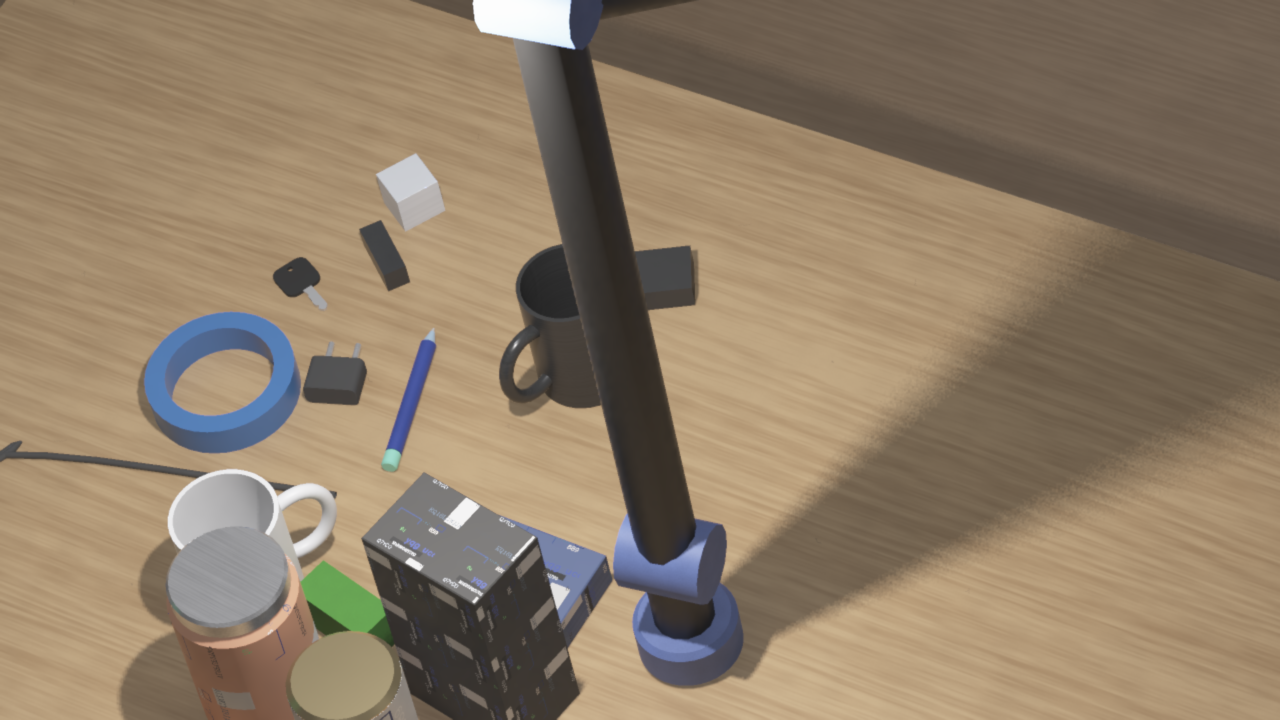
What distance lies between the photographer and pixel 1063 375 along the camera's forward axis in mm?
3424

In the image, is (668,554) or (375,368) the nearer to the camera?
(668,554)

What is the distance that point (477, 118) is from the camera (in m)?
3.642

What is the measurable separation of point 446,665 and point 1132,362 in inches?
20.32

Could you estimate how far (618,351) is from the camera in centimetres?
306.2

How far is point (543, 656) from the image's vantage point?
325.9 cm

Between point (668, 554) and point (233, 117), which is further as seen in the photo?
point (233, 117)

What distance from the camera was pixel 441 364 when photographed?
138.09 inches

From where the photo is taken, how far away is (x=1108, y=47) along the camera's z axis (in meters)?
4.486

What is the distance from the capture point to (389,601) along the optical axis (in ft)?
10.659

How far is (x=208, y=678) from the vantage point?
3276 millimetres

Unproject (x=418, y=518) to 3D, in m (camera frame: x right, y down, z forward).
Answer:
(-0.138, 0.099, 3.208)

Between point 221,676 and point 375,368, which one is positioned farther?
point 375,368

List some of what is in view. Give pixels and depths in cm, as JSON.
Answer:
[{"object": "jar", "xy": [238, 621], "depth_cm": 322.7}, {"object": "block", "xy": [384, 255], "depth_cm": 355.2}]

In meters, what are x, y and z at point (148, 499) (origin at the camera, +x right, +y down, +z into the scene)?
(-0.332, 0.094, 3.472)

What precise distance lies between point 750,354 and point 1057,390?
212 millimetres

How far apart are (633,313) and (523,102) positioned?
62.7cm

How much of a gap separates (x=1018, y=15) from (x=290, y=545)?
1.361 meters
